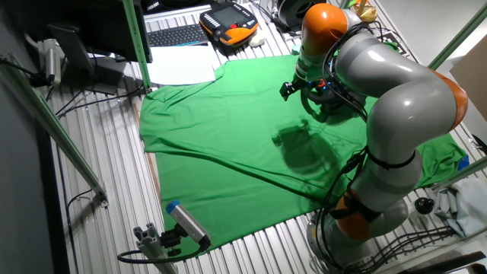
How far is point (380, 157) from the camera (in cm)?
78.6
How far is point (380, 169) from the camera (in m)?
0.83
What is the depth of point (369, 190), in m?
0.89
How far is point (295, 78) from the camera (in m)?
1.21
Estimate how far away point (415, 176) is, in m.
0.82
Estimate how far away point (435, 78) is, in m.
0.75
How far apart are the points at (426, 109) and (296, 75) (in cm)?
56.8
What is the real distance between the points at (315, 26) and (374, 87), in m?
0.25
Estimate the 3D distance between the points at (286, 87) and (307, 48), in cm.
21.7
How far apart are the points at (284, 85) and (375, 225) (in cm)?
56.7
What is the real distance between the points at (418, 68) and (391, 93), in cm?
12.1
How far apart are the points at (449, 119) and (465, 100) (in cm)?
6.2
